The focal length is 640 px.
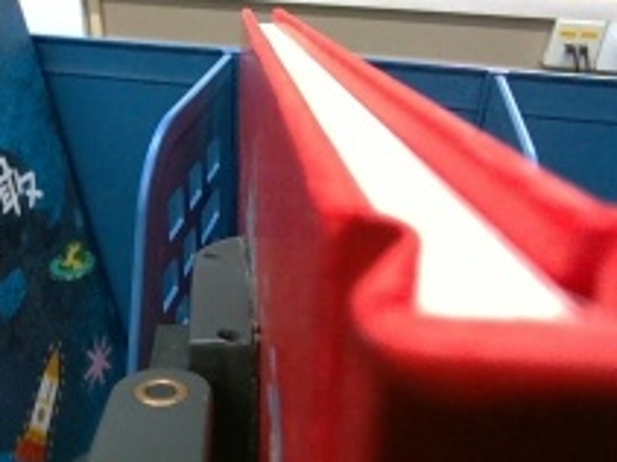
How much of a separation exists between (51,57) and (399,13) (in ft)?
3.706

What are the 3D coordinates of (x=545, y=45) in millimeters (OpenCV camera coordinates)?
(436, -346, 1260)

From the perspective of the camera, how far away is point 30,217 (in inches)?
8.20

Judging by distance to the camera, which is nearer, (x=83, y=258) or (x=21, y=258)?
(x=21, y=258)

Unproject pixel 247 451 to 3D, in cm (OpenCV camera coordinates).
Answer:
(-0.9, 3.2, 9.1)

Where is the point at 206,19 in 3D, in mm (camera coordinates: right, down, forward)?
(-212, -434, 1296)

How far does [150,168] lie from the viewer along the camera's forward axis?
5.59 inches

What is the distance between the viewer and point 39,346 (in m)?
0.213

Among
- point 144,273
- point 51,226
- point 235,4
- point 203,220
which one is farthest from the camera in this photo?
point 235,4

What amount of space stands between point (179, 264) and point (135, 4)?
49.76 inches

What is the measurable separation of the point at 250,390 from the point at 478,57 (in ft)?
4.235

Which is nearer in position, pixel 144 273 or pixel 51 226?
pixel 144 273

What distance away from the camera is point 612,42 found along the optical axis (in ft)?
4.017

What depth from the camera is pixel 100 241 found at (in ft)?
0.821

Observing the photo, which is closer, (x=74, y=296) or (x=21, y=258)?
(x=21, y=258)

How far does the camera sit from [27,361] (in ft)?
0.674

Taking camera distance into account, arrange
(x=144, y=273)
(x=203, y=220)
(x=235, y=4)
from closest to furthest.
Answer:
(x=144, y=273), (x=203, y=220), (x=235, y=4)

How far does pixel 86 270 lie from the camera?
0.242 m

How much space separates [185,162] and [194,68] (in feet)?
0.198

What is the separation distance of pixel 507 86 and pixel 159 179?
4.04 inches

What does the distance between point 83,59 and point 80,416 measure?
13.5 cm

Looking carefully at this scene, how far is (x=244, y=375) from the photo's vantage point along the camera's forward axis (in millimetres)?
90

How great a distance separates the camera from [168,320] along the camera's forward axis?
6.78 inches
